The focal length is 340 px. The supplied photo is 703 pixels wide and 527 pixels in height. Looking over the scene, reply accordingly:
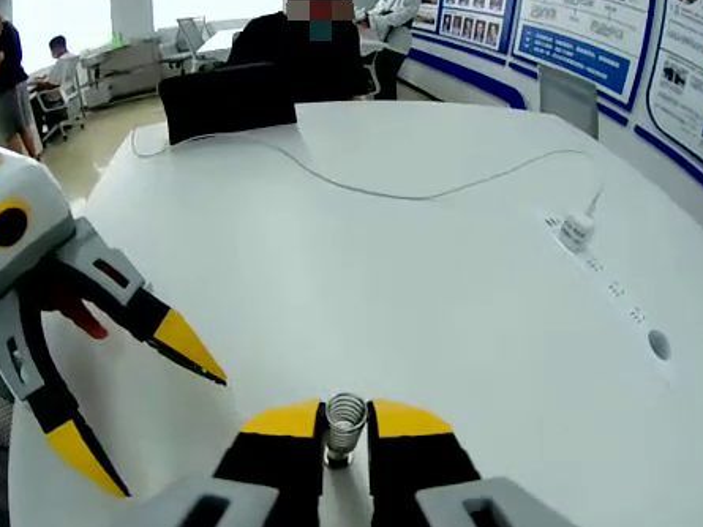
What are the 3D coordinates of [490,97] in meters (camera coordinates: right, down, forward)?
(1.242, -1.460, 2.509)

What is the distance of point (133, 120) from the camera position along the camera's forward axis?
9.132ft

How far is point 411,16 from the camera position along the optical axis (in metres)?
1.843

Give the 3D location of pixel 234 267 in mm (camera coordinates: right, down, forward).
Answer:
(-103, 4, 281)

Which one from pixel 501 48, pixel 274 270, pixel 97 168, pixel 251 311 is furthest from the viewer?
pixel 501 48

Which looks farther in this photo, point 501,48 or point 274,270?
point 501,48

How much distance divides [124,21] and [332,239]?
4.692 metres

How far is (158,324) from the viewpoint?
152 mm

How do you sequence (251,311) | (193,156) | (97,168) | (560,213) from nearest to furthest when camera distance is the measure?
(251,311), (560,213), (193,156), (97,168)

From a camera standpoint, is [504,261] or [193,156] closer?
[504,261]

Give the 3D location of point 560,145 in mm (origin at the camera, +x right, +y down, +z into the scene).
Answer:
(475, -260, 616)

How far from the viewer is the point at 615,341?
0.781 ft

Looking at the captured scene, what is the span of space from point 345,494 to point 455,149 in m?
0.505

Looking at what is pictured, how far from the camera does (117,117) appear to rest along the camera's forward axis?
289.3 cm

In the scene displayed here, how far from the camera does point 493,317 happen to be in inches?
10.16

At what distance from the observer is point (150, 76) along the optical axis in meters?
3.244

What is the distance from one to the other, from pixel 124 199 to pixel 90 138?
3.446 meters

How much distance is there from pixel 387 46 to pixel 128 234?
7.089 feet

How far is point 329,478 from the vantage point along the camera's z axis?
6.41 inches

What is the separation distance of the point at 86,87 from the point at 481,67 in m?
4.748

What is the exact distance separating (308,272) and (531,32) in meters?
2.701

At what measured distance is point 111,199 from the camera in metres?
0.349

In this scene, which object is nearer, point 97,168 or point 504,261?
point 504,261
